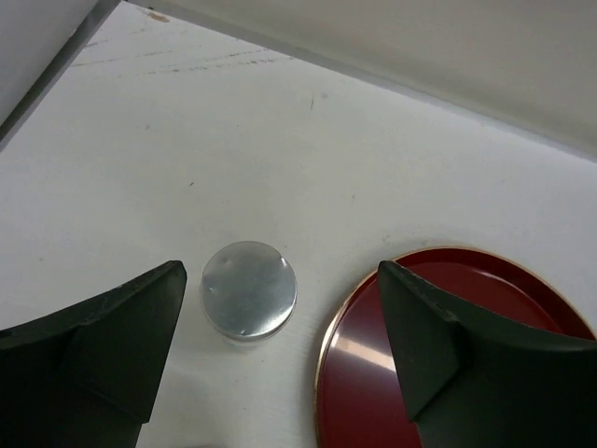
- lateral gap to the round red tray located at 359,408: Right: 7 centimetres.
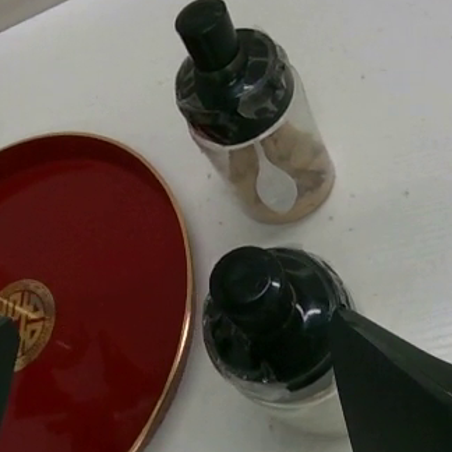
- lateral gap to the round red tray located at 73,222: Left: 8 centimetres.
